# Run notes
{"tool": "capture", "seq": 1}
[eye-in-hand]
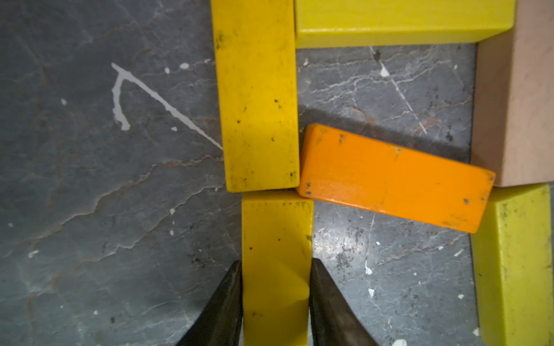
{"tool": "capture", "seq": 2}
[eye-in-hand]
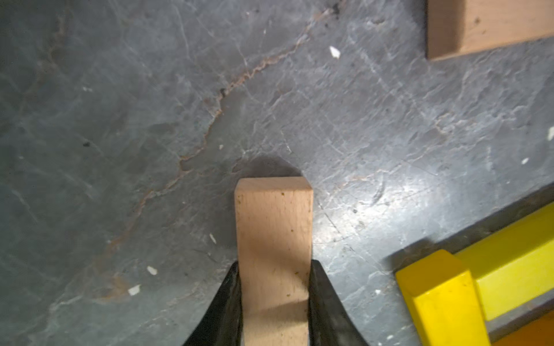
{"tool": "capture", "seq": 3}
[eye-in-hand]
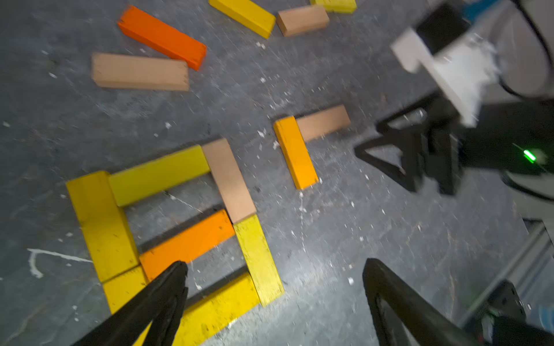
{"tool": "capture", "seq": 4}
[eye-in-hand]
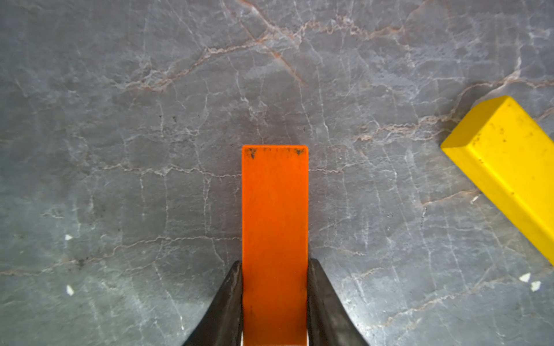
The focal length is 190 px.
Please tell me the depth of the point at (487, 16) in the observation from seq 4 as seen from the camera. Its depth is about 9.3 cm.
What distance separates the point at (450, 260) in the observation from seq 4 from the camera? That's 9.6 cm.
